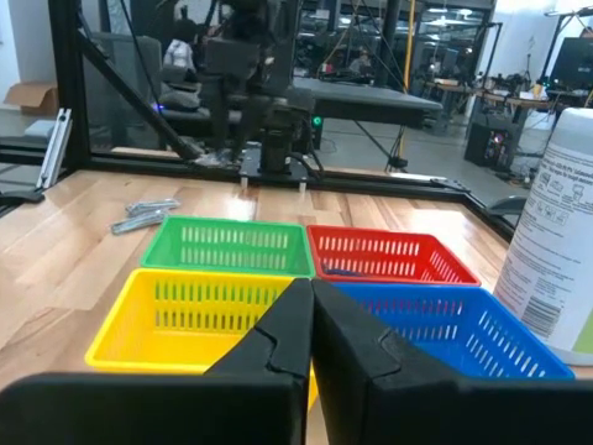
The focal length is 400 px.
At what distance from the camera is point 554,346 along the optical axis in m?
0.363

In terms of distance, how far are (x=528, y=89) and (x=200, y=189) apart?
4240 mm

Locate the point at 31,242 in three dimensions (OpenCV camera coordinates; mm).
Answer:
(-314, 24, 457)

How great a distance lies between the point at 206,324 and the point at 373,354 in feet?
0.978

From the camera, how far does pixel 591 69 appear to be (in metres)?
3.792

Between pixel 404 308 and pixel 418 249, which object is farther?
pixel 418 249

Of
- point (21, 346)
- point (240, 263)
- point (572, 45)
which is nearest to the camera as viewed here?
point (21, 346)

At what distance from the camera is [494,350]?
0.325 m

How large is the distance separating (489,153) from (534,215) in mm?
4424

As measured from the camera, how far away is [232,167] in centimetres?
76.1

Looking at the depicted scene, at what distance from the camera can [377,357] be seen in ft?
0.210

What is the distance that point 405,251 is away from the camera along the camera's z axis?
1.529 ft

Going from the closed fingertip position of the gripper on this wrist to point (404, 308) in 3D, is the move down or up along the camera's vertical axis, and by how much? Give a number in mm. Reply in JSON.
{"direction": "down", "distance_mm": 56}

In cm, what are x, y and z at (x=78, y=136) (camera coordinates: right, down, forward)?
(-39.6, -15.6, 70.6)

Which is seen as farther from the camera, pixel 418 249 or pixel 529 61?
pixel 529 61

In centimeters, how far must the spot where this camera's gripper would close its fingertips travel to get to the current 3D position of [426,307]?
27.7

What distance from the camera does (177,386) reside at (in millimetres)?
34

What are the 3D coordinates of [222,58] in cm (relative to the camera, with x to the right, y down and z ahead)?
(-7.8, -17.3, 42.1)

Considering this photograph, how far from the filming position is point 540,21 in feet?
13.681

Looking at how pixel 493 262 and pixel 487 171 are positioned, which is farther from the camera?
pixel 487 171

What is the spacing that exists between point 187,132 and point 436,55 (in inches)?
163.62

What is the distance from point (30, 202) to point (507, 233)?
2.373 ft

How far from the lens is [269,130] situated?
2.354 ft

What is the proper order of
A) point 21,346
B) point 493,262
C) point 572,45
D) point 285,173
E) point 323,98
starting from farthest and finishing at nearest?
point 572,45
point 323,98
point 285,173
point 493,262
point 21,346

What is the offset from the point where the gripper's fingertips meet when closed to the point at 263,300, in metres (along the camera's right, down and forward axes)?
(-0.034, 0.048, 0.232)

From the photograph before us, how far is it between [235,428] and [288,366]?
2.7 cm

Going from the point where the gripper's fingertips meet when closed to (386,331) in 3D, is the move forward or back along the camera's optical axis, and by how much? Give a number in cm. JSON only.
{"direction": "back", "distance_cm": 3.5}
